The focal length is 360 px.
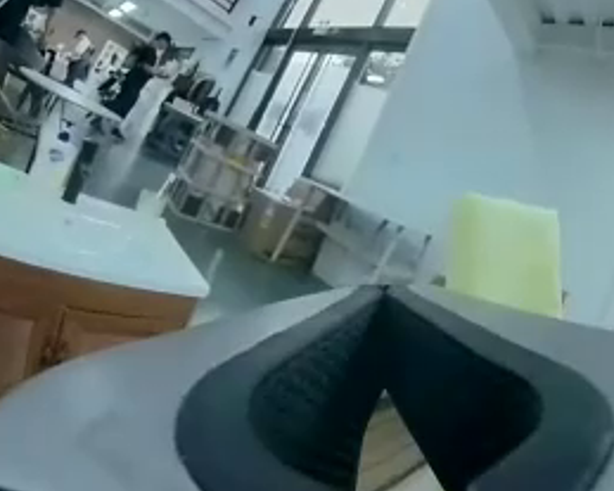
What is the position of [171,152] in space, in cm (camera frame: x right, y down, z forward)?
(-177.1, -110.3, 451.6)

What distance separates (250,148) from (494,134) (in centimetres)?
203.0

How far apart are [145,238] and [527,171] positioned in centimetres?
234.6

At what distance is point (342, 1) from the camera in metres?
4.21

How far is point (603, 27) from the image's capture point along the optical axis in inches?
64.96

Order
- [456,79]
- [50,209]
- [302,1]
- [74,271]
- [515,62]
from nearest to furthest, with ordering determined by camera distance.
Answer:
1. [74,271]
2. [50,209]
3. [515,62]
4. [456,79]
5. [302,1]

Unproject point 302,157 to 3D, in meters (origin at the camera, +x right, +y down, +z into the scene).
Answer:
(-0.072, -1.023, 4.215)

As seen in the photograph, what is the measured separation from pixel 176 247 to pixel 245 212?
85.75 inches

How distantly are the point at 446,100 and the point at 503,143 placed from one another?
2.172 ft

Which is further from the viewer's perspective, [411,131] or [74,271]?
[411,131]

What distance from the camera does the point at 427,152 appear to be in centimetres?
276.4

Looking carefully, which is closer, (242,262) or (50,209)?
(50,209)

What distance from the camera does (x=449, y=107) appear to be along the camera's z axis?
264.7 centimetres

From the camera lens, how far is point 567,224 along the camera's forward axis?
1996 mm

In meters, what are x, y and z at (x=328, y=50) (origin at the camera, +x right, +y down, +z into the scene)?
(0.220, -2.520, 4.226)

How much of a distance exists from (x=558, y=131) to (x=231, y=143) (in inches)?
101.31

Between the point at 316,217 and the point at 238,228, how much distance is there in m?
0.70

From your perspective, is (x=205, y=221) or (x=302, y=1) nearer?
(x=205, y=221)

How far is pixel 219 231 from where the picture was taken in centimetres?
311.5

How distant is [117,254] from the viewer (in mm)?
814

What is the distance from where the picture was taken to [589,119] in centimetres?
187.0

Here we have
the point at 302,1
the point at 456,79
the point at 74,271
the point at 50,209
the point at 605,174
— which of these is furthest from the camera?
the point at 302,1

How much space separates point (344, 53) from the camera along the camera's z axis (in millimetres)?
4012
